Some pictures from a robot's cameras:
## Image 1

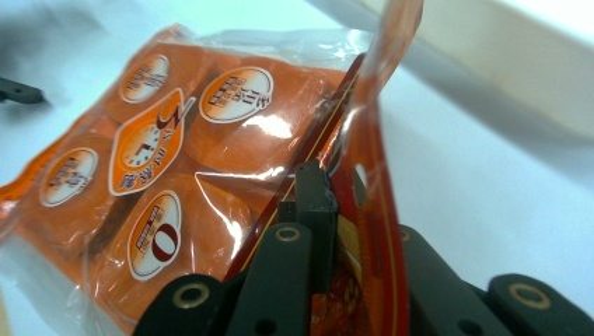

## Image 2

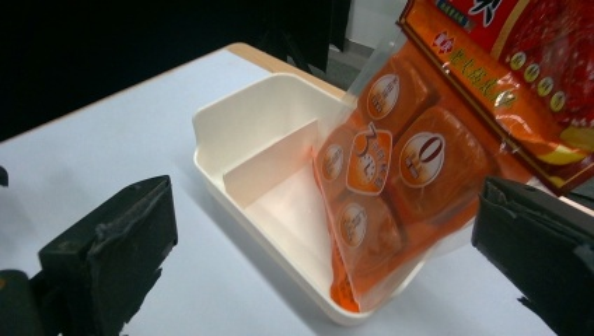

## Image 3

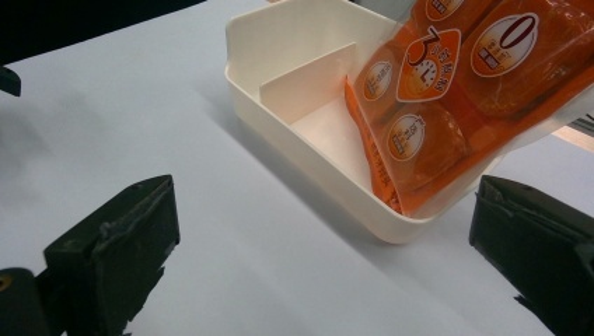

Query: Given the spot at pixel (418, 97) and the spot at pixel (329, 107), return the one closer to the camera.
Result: The spot at pixel (418, 97)
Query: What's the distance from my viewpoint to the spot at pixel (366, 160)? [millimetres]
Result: 288mm
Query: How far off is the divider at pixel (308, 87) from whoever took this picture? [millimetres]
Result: 297mm
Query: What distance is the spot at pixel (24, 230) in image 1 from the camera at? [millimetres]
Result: 155mm
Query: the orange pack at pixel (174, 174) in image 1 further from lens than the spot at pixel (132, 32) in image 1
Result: No
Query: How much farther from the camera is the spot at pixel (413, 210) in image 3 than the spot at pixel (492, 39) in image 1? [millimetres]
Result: 79mm
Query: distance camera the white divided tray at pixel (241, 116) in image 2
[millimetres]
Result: 335mm
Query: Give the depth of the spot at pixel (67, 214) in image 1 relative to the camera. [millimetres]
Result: 148mm
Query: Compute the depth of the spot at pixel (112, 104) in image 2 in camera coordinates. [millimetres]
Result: 461mm
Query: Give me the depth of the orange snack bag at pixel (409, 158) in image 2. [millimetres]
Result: 203mm
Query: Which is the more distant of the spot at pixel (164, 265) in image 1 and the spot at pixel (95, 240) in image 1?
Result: The spot at pixel (95, 240) in image 1
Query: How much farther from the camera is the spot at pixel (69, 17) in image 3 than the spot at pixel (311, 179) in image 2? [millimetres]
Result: 513mm
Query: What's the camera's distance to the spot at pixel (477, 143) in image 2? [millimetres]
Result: 165mm
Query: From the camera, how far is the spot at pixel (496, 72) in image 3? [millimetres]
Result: 175mm
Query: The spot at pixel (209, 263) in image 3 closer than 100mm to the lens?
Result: No
